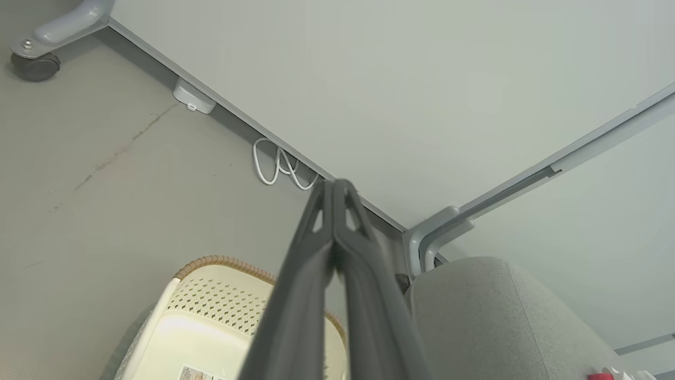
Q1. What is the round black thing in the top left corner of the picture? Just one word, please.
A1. Wheel

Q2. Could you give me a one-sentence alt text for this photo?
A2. A grey gripper points down over a cream basket on a grey floor, next to pale panels and a grey padded object.

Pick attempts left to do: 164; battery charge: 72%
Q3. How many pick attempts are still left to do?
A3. 164 pick attempts

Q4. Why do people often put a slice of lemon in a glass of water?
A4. It gives the water a fresh, slightly tangy flavour.

Q5. Check whether pixel (224, 265) lies at a greater depth than the basket at (197, 334).
A5. no

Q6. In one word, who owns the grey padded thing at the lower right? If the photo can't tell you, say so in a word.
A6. Unknown

